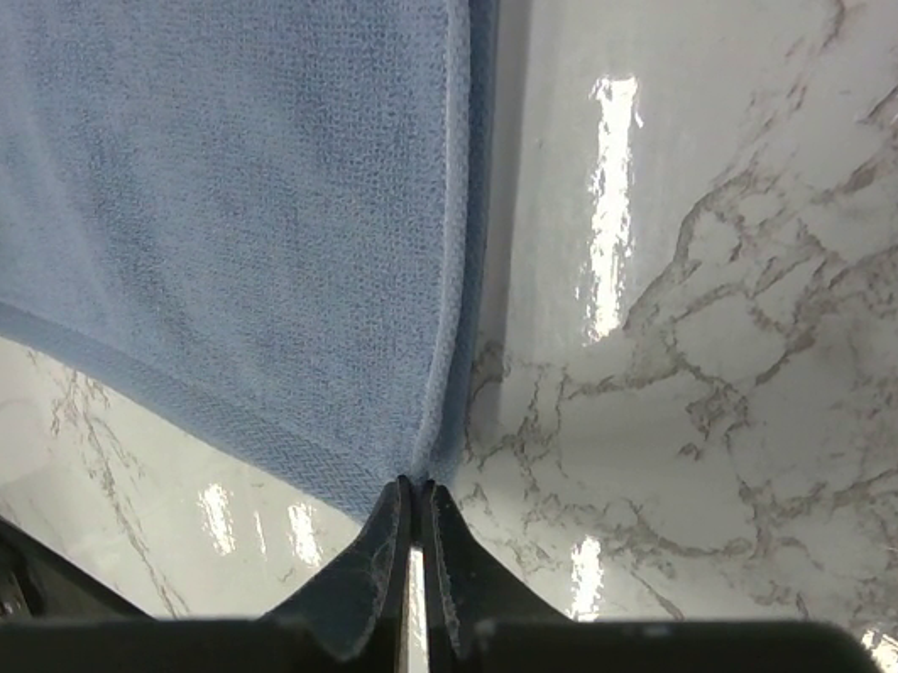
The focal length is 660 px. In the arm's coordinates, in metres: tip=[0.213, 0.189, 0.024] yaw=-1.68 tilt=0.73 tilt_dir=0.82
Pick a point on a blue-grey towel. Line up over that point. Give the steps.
Blue-grey towel: pixel (213, 202)
Spot straight below the gripper: (453, 471)
Offset right in the image ≈ -0.072 m
Offset up in the image ≈ 0.058 m
Image right, in the arm's axes = (cos(yaw), sin(yaw)) = (cos(-1.68), sin(-1.68)) = (-0.109, -0.994)
Image up, in the arm's axes = (-sin(yaw), cos(yaw)) = (0.994, -0.109)
Move = offset right × image right + offset up × image up = -0.072 × (-0.109, -0.994) + 0.058 × (0.994, -0.109) = (0.066, 0.065) m
New position = tip + move = (0.213, 0.189) + (0.066, 0.065) = (0.279, 0.254) m
Length of the move = √(0.066² + 0.065²) = 0.093 m
Already lined up (within 0.02 m)? 0.093 ≥ 0.02, so no
